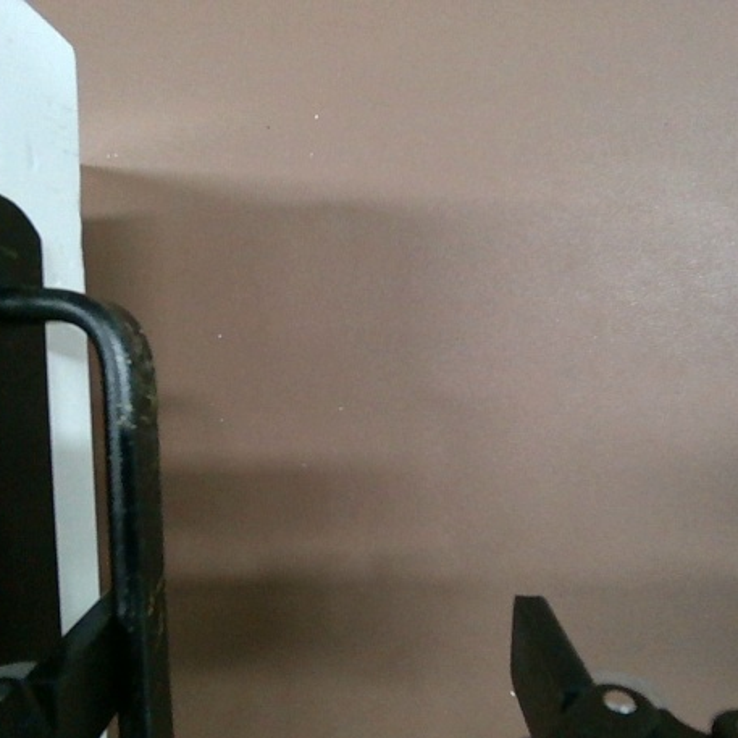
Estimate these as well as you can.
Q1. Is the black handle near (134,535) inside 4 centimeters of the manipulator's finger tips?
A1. No.

